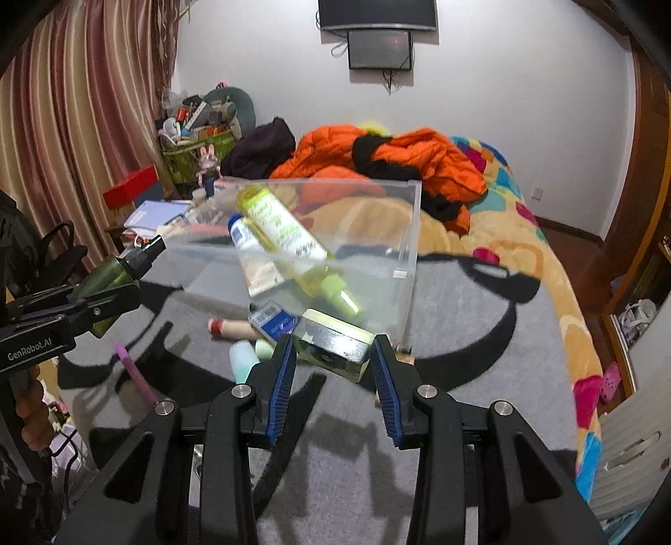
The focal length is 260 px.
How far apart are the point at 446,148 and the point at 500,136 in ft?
3.741

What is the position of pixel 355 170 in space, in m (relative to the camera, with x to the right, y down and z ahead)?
(0.075, -0.329, 0.745)

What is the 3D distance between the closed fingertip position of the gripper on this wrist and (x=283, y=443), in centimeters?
8.7

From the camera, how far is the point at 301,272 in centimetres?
18.7

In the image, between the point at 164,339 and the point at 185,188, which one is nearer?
the point at 164,339

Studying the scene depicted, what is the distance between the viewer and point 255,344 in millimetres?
216

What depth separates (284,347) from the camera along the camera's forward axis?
104 mm

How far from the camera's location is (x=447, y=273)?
0.820ft

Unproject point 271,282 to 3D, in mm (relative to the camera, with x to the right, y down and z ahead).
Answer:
(-48, 3, 208)

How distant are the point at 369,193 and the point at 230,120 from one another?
1.825 m

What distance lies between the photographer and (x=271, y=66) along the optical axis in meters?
1.363

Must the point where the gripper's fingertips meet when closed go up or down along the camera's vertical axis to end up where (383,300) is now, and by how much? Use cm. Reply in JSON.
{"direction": "up", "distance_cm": 2.1}

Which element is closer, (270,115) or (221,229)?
(221,229)

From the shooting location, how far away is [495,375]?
166 millimetres

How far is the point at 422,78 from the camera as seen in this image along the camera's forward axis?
121.2cm

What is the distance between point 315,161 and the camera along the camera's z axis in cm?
76.9

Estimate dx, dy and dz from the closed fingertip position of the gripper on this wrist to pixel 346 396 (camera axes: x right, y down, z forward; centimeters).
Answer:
(1.1, 5.0, 4.6)

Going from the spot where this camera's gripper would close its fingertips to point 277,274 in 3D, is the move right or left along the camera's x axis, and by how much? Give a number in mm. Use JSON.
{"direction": "left", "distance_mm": 42}

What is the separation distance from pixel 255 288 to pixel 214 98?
2043 mm

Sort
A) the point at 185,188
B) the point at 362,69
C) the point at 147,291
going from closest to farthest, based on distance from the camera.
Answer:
the point at 147,291 → the point at 362,69 → the point at 185,188

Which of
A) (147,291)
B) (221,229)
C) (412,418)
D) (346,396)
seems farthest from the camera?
(221,229)

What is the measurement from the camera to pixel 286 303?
0.732 ft

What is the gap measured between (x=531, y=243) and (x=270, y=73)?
6.259ft

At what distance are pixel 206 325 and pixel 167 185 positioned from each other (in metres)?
1.985

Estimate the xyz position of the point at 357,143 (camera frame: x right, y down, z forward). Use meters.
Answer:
(0.082, -0.405, 0.700)

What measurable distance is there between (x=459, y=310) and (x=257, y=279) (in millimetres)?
181

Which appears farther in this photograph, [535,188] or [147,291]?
[535,188]
